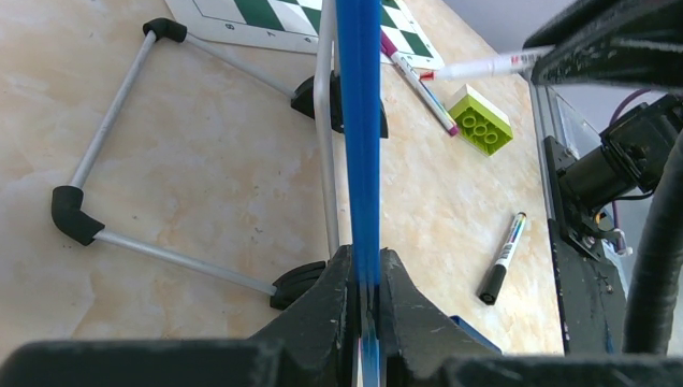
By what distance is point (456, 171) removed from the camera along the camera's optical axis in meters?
0.419

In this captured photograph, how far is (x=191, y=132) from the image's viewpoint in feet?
0.836

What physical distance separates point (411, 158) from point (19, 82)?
26.5 centimetres

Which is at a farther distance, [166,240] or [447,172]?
[447,172]

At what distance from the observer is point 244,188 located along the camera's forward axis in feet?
0.837

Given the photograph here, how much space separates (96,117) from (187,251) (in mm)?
77

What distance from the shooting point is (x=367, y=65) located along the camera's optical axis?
0.070 m

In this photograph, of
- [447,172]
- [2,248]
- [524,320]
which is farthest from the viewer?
[447,172]

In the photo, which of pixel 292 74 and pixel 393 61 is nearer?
pixel 292 74

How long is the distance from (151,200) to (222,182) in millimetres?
40

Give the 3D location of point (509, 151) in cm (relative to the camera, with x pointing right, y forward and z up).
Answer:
(19.3, 52.3, 4.9)

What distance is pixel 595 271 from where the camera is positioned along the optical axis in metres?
0.476

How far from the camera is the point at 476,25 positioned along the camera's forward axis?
2.451 feet

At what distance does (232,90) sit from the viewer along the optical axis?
0.961 feet

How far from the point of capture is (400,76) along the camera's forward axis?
453 millimetres

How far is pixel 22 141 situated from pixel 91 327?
0.277 ft

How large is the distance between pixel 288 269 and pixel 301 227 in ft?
0.099

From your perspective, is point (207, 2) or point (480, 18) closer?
point (207, 2)

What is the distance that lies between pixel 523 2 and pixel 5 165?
0.723m

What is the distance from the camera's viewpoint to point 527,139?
0.586 meters

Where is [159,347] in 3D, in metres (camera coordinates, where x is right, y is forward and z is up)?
(-0.015, 0.039, -0.013)

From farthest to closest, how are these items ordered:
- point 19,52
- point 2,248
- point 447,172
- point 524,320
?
point 447,172 > point 524,320 > point 19,52 > point 2,248

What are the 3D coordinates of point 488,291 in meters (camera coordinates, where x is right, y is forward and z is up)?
(0.107, 0.332, -0.072)
